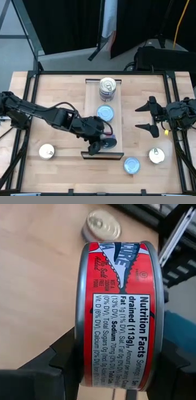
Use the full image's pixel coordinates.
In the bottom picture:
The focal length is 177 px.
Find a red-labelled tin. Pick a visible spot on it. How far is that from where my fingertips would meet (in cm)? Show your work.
Where the fingertips would meet: pixel (105, 335), depth ≈ 11.0 cm
Red-labelled tin: pixel (119, 307), depth ≈ 7.2 cm
Ahead = object depth − fingertip depth = 7.2 − 11.0 = -3.8 cm
Right of the fingertips ≈ 0.2 cm
Down from the fingertips ≈ -1.8 cm
Straight-line distance = √(ahead² + right² + down²) = √((-3.8)² + 0.2² + (-1.8)²) = 4.2 cm
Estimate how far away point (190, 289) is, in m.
2.016
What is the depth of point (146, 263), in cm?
7.7
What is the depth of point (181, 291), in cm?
193.0
